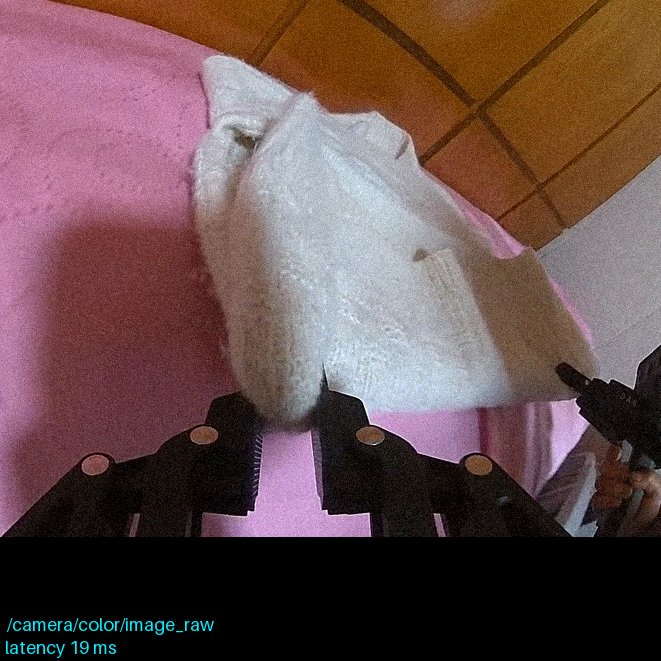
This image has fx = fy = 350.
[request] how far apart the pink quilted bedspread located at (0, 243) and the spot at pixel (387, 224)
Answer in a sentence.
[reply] It comes to 291 mm.
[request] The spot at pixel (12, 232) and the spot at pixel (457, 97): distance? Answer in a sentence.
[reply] I'd say 650 mm.
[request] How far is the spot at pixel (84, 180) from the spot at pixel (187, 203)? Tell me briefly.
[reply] roughly 63 mm
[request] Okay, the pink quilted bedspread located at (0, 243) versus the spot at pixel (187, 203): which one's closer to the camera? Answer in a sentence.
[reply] It looks like the pink quilted bedspread located at (0, 243) is nearer.
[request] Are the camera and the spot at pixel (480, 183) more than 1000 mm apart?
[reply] No.
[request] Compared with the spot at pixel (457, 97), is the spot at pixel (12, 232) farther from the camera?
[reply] No.
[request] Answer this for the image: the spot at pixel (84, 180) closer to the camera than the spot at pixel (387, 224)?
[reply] Yes.
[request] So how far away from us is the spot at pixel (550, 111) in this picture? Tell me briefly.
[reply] Close to 608 mm.
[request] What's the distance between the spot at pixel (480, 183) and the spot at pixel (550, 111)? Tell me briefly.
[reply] ~253 mm
